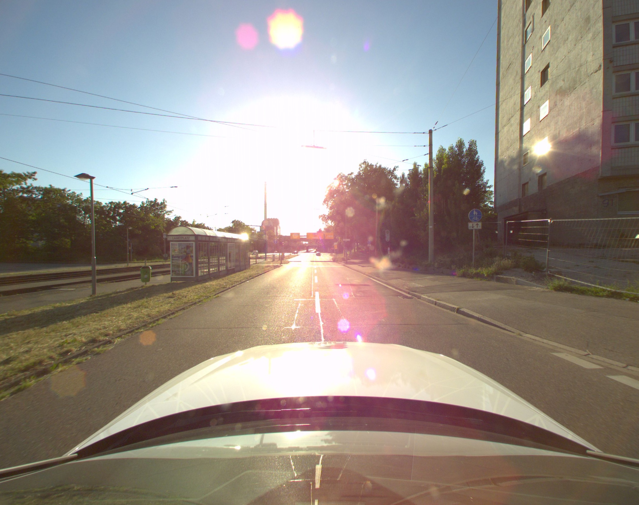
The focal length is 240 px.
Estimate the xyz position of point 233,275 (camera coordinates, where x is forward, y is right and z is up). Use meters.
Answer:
(15.06, -5.71, -1.54)

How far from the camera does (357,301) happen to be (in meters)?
7.40

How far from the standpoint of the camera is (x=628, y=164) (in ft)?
42.3

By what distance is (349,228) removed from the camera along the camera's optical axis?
66.0m

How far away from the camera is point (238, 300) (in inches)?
300

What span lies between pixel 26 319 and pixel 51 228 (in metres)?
48.8

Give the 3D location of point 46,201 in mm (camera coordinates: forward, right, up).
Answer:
(41556, -48217, 8575)

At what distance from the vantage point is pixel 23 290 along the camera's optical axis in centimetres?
1089

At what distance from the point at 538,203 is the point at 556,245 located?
4846mm

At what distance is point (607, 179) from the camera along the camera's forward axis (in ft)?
43.3

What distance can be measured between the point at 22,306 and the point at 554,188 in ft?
92.9

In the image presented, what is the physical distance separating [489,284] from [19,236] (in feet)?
199

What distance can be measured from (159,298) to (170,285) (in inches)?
134

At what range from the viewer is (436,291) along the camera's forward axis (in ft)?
27.6

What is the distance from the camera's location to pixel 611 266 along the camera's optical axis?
8917 mm

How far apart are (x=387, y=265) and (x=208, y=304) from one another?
1904 cm

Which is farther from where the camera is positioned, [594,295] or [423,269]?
[423,269]

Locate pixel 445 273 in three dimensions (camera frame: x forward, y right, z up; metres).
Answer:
(13.01, 6.64, -1.22)

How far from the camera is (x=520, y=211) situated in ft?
72.4

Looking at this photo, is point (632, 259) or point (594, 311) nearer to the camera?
point (594, 311)

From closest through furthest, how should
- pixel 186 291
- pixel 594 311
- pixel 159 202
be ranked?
pixel 594 311 → pixel 186 291 → pixel 159 202

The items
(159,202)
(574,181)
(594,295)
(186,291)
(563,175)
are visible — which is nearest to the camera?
(594,295)

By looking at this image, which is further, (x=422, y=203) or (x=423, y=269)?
(x=422, y=203)
